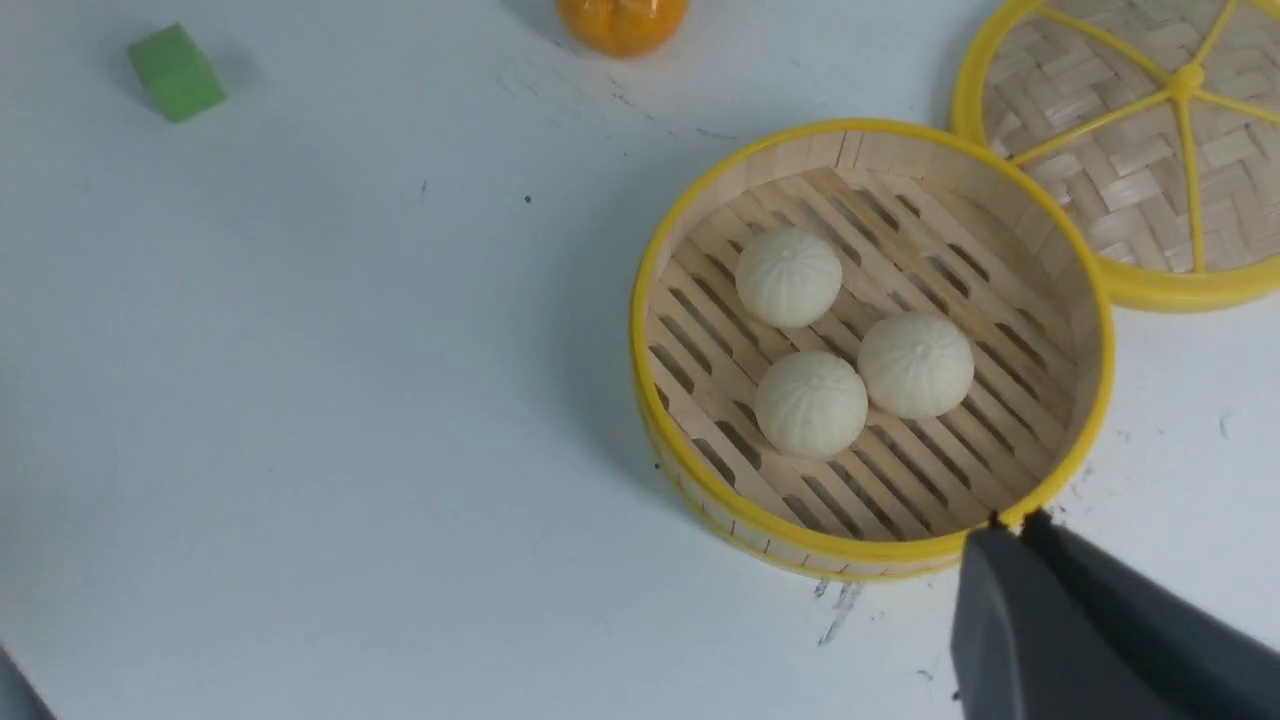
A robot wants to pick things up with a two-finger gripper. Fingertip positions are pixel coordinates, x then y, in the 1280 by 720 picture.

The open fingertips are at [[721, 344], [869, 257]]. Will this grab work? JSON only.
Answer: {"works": true}

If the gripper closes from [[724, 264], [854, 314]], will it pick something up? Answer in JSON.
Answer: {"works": true}

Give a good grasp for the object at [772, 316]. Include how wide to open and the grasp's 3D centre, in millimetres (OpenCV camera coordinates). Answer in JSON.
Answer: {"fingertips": [[717, 288], [859, 295]], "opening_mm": 71, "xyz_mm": [65, -43, 458]}

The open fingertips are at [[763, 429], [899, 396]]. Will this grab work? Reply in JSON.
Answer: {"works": false, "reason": "blocked"}

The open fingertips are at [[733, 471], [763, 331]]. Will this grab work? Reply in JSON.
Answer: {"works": false, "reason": "slips"}

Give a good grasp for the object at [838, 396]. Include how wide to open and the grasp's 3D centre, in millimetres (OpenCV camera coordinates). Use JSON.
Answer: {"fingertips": [[801, 487], [826, 343]], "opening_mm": 75, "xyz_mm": [74, 17, 430]}

